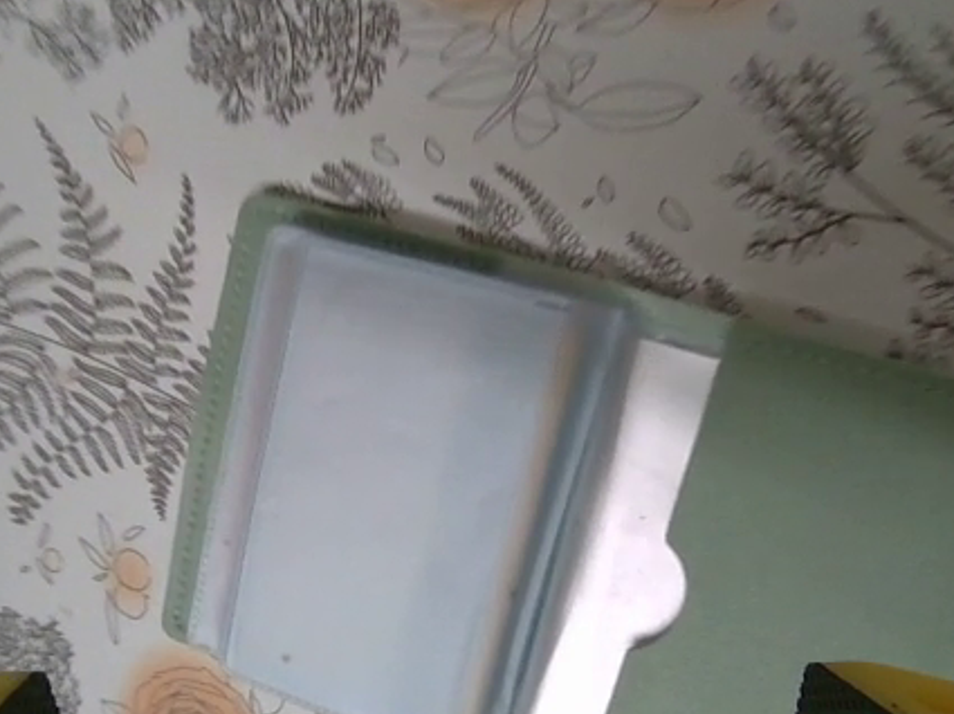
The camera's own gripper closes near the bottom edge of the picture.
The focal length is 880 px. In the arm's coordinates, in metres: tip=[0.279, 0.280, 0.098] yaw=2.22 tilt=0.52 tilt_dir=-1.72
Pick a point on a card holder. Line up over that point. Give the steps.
Card holder: at (450, 432)
Spot straight below the gripper: (577, 533)
Offset right in the image ≈ -0.027 m
Offset up in the image ≈ 0.018 m
Image right, in the arm's axes = (cos(yaw), sin(yaw)) = (cos(2.22), sin(2.22)) = (-0.605, 0.797)
Image up, in the arm's axes = (-sin(yaw), cos(yaw)) = (-0.797, -0.605)
Move = offset right × image right + offset up × image up = -0.027 × (-0.605, 0.797) + 0.018 × (-0.797, -0.605) = (0.002, -0.032) m
Target = tip + move = (0.279, 0.280) + (0.002, -0.032) = (0.281, 0.248) m
Distance to move = √(0.002² + (-0.032)²) = 0.032 m
Lined up before moving (within 0.02 m)? 0.032 ≥ 0.02, so no
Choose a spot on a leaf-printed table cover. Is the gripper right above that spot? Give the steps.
Leaf-printed table cover: at (5, 70)
Spot straight below the gripper: (577, 533)
Offset right in the image ≈ -0.136 m
Offset up in the image ≈ 0.101 m
Image right, in the arm's axes = (cos(yaw), sin(yaw)) = (cos(2.22), sin(2.22)) = (-0.605, 0.797)
Image up, in the arm's axes = (-sin(yaw), cos(yaw)) = (-0.797, -0.605)
Move = offset right × image right + offset up × image up = -0.136 × (-0.605, 0.797) + 0.101 × (-0.797, -0.605) = (0.002, -0.169) m
Target = tip + move = (0.279, 0.280) + (0.002, -0.169) = (0.281, 0.111) m
Distance to move = √(0.002² + (-0.169)²) = 0.169 m
Lined up (within 0.02 m)? 0.169 ≥ 0.02, so no
